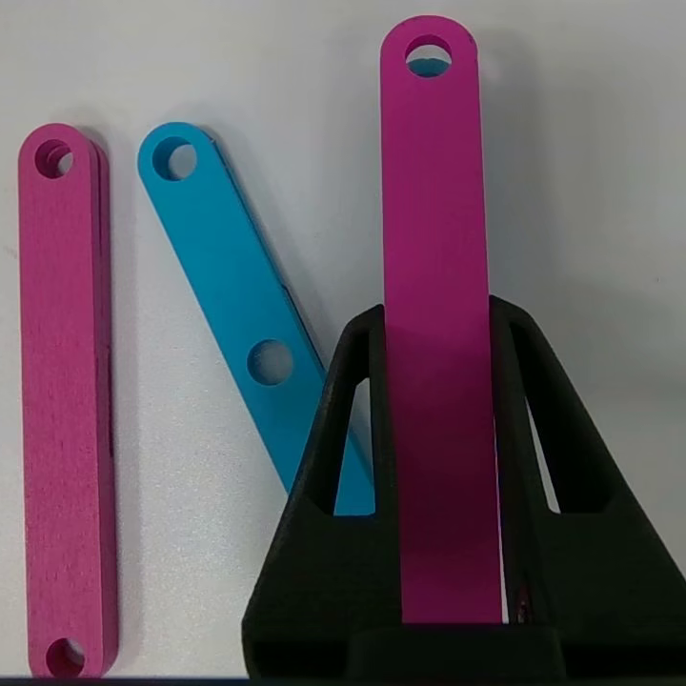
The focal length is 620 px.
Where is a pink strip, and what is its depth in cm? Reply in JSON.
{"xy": [435, 239], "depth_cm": 11.9}
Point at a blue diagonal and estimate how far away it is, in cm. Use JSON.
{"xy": [231, 287], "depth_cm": 13.6}
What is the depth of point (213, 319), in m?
0.136
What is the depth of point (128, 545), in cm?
14.1
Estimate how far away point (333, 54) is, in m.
0.142
